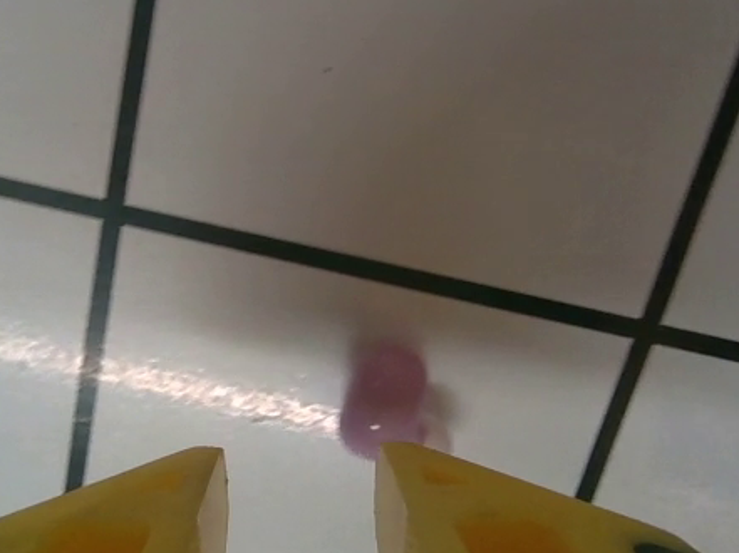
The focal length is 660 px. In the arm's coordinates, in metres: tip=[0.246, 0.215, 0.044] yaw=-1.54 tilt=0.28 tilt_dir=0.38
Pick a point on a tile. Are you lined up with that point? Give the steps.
Tile: at (454, 29)
Spot straight below the gripper: (316, 380)
Offset right in the picture ≈ 0.024 m
Offset up in the picture ≈ 0.063 m
Picture right, in the arm's axes = (cos(yaw), sin(yaw)) = (cos(-1.54), sin(-1.54)) = (0.031, -1.000)
Picture up, in the arm's axes = (-sin(yaw), cos(yaw)) = (1.000, 0.031)
Move = offset right × picture right + offset up × picture up = 0.024 × (0.031, -1.000) + 0.063 × (1.000, 0.031) = (0.064, -0.022) m
Goal = tip + move = (0.246, 0.215) + (0.064, -0.022) = (0.310, 0.193) m
Distance to move = √(0.064² + (-0.022)²) = 0.068 m
Lined up (within 0.02 m)? 0.068 ≥ 0.02, so no
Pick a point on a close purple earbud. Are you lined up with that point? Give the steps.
Close purple earbud: at (387, 396)
Spot straight below the gripper: (316, 380)
Offset right in the picture ≈ 0.013 m
Offset up in the picture ≈ -0.001 m
Picture right, in the arm's axes = (cos(yaw), sin(yaw)) = (cos(-1.54), sin(-1.54)) = (0.031, -1.000)
Picture up, in the arm's axes = (-sin(yaw), cos(yaw)) = (1.000, 0.031)
Move = offset right × picture right + offset up × picture up = 0.013 × (0.031, -1.000) + (-0.001) × (1.000, 0.031) = (-0.001, -0.013) m
Goal = tip + move = (0.246, 0.215) + (-0.001, -0.013) = (0.245, 0.202) m
Distance to move = √((-0.001)² + (-0.013)²) = 0.013 m
Lined up (within 0.02 m)? 0.013 < 0.02, so yes
